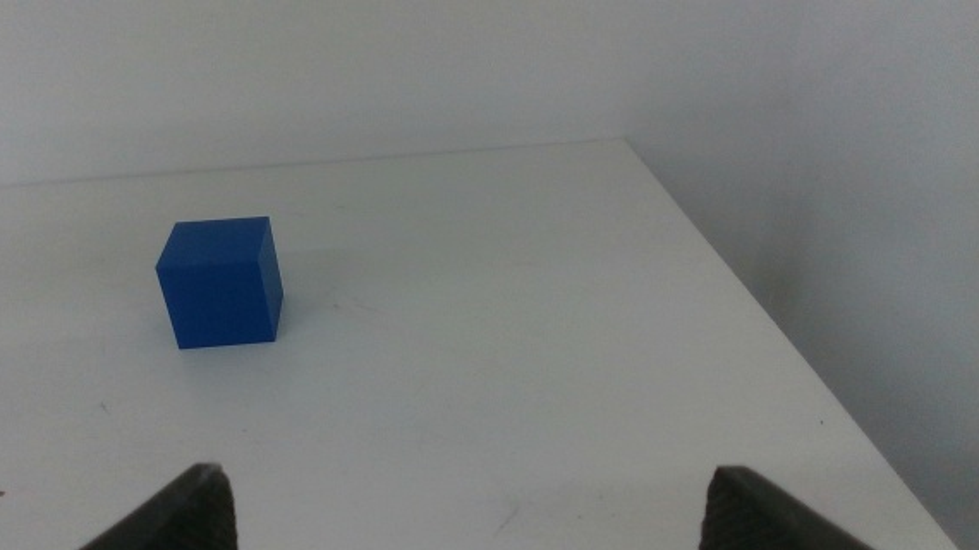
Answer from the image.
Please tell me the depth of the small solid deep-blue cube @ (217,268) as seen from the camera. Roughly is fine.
39 cm or so.
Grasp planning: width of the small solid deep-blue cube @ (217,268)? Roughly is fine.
About 6 cm, judging by the image.
